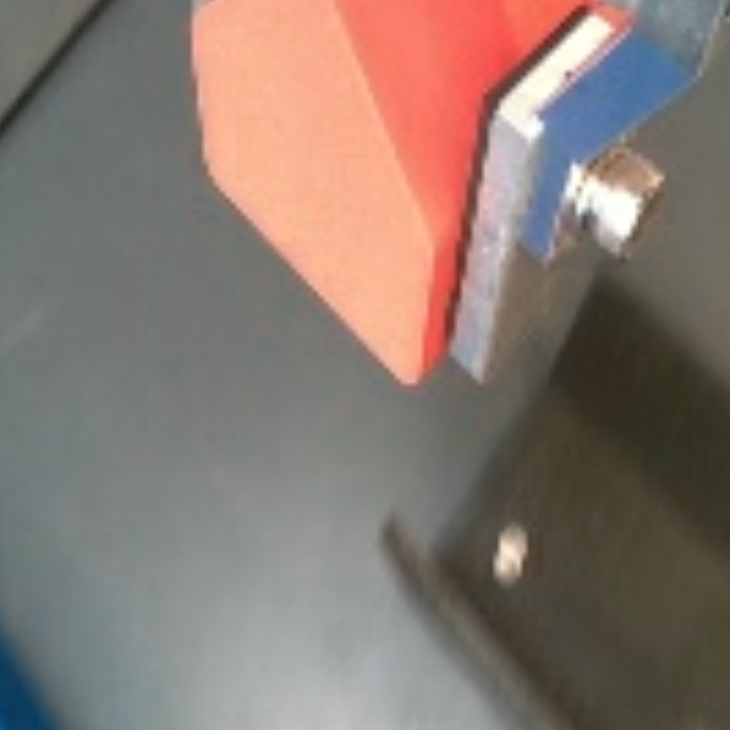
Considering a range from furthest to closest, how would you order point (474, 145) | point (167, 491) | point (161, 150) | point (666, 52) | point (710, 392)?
point (161, 150) → point (167, 491) → point (710, 392) → point (474, 145) → point (666, 52)

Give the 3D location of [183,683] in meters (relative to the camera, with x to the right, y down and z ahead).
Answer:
(-0.068, 0.089, 0.317)

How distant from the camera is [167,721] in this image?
0.314 metres

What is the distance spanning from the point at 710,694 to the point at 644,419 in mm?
69

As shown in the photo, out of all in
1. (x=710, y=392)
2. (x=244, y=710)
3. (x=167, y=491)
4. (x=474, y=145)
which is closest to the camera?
(x=474, y=145)

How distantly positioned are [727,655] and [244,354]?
19.3 cm

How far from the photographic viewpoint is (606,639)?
293 mm

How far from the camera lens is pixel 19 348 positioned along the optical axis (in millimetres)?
366

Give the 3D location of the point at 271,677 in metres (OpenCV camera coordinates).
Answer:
(-0.034, 0.086, 0.313)

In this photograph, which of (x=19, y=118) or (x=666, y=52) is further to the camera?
(x=19, y=118)

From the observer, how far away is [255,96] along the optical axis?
13.5cm

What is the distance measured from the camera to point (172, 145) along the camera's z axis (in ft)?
1.247

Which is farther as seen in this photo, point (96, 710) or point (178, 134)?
point (178, 134)

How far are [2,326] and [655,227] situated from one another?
27.4 centimetres

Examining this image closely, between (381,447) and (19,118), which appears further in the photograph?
(19,118)

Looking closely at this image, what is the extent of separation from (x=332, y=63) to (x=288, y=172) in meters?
0.020

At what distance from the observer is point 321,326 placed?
1.135 ft

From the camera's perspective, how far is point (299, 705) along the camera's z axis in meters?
0.309

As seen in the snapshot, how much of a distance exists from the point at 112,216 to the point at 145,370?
0.060 metres

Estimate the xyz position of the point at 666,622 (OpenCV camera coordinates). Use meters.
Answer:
(0.100, 0.064, 0.292)

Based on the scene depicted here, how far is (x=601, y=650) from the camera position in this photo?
0.959 feet

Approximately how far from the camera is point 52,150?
390 millimetres

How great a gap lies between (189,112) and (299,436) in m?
0.128
